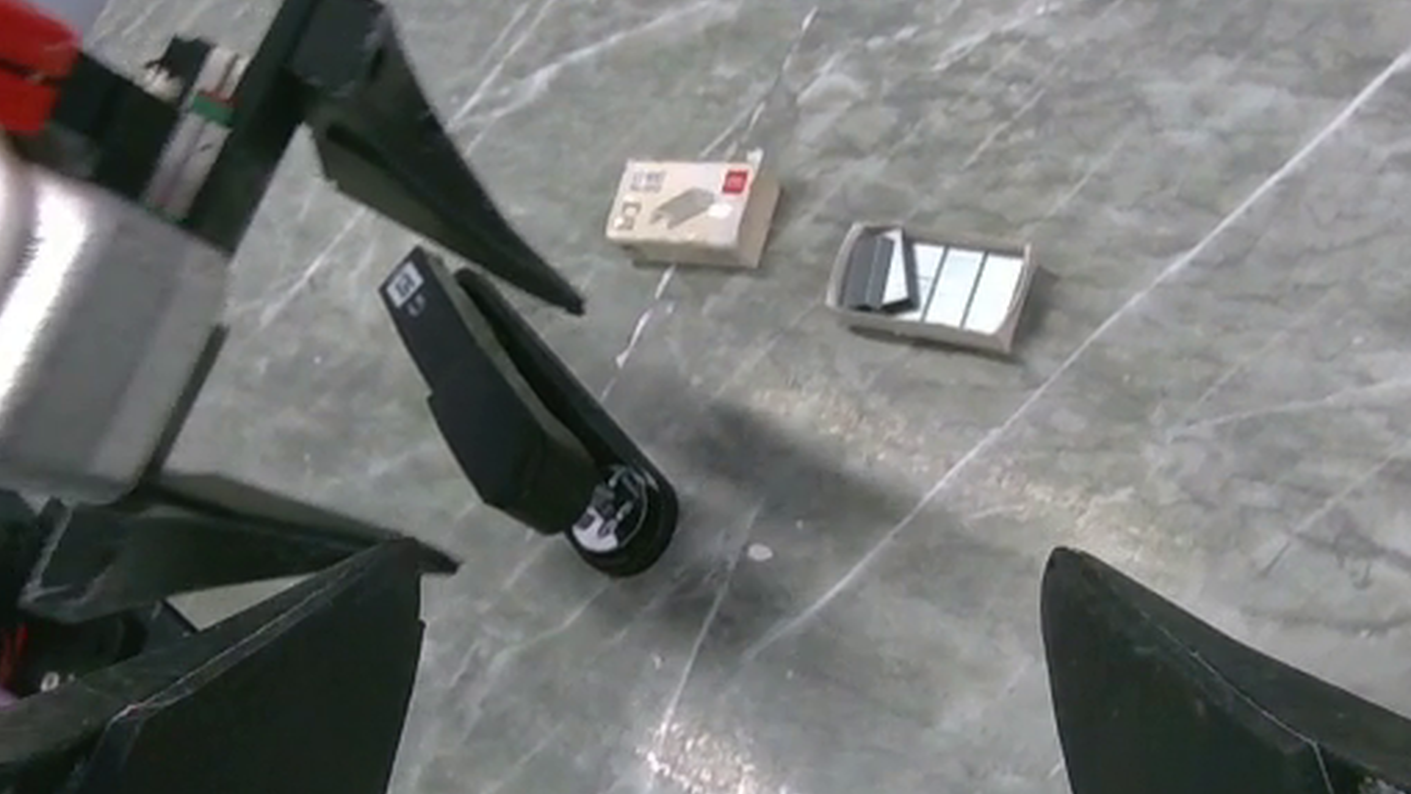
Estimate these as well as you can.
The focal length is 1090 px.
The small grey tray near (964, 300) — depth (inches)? 12.6 inches
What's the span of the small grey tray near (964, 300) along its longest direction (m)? 0.060 metres
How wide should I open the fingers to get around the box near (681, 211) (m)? 0.035 metres
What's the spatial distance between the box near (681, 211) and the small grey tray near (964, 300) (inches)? 4.1 inches
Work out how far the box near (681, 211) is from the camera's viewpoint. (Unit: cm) 36.6 centimetres
